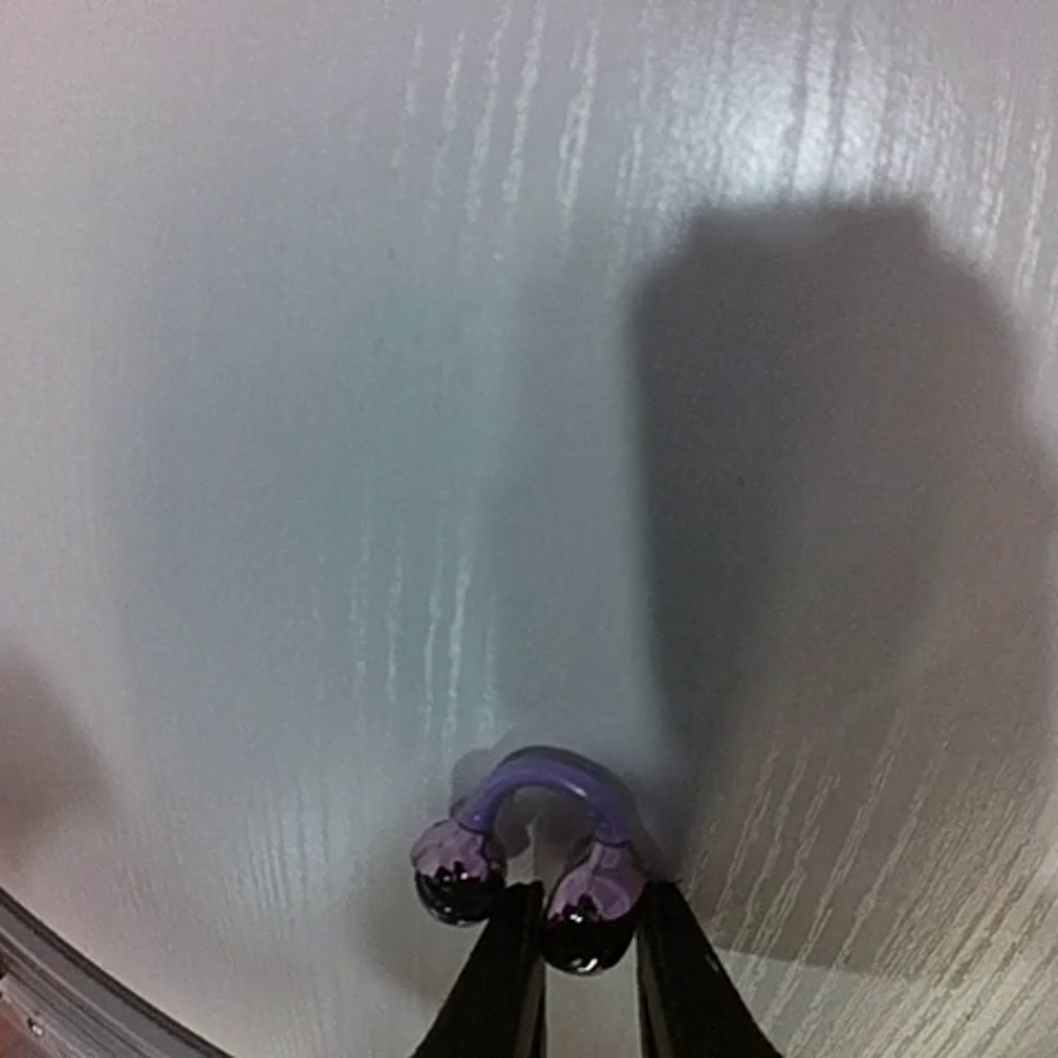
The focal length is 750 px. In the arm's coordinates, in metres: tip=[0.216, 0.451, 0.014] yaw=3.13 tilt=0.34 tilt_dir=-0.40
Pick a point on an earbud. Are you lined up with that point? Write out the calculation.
Earbud: at (457, 858)
Going straight down, the gripper lands at: (589, 914)
Error right in the picture: about -0.016 m
Error up in the picture: about 0.012 m
Picture right, in the arm's axes = (cos(yaw), sin(yaw)) = (cos(3.13), sin(3.13)) = (-1.000, 0.012)
Picture up, in the arm's axes = (-sin(yaw), cos(yaw)) = (-0.012, -1.000)
Move = error right * picture right + error up * picture up = -0.016 * (-1.000, 0.012) + 0.012 * (-0.012, -1.000) = (0.016, -0.012) m
Goal = tip + move = (0.216, 0.451) + (0.016, -0.012) = (0.232, 0.439) m
Distance to move = sqrt(0.016^2 + (-0.012)^2) = 0.02000 m
Lined up (within 0.02 m)? 0.02000 >= 0.02, so no
